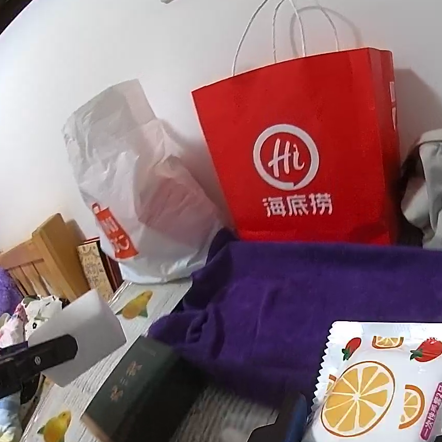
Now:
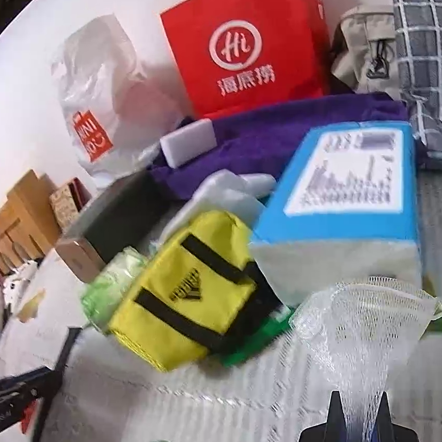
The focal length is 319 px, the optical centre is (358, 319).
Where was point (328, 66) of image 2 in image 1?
[397, 200]
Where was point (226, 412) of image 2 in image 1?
out of view
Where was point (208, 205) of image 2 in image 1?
out of view
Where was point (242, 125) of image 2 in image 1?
[290, 259]
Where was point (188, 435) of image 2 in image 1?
out of view
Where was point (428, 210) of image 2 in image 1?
out of view
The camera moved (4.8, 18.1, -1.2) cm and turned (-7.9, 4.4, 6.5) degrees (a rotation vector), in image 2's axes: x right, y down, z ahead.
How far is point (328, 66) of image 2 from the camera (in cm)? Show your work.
Same point in image 1: (397, 200)
Lens distortion: too large to triangulate
Estimated depth: about 37.1 cm
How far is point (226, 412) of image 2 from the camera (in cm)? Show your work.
Same point in image 1: out of view, so can't triangulate
Estimated depth: about 16.1 cm
